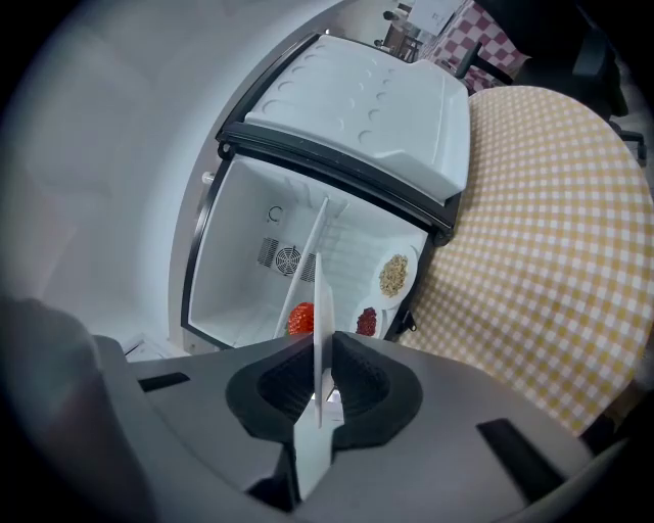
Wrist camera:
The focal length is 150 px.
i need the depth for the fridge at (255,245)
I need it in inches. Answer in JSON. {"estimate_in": 18.1}
